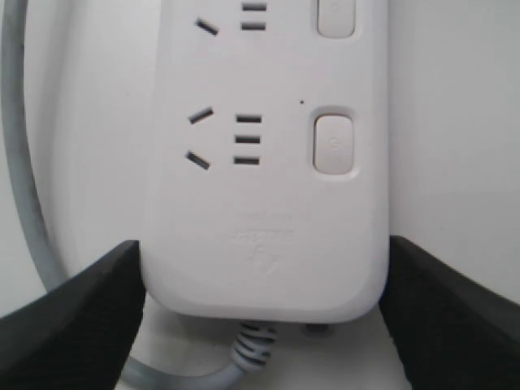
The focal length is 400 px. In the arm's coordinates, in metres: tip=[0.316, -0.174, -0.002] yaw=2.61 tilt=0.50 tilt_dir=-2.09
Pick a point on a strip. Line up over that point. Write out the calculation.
Strip: pixel (260, 204)
Going straight down, the gripper lands at: (264, 283)
Offset right in the image ≈ -0.001 m
Offset up in the image ≈ 0.023 m
Image right, in the arm's axes = (cos(yaw), sin(yaw)) = (cos(2.61), sin(2.61)) = (-0.862, 0.507)
Image up, in the arm's axes = (-sin(yaw), cos(yaw)) = (-0.507, -0.862)
Move = offset right * image right + offset up * image up = -0.001 * (-0.862, 0.507) + 0.023 * (-0.507, -0.862) = (-0.011, -0.020) m
Goal = tip + move = (0.316, -0.174) + (-0.011, -0.020) = (0.305, -0.194) m
Length of the move = sqrt((-0.011)^2 + (-0.020)^2) = 0.023 m
Lined up to begin with (within 0.02 m)? 0.023 >= 0.02, so no
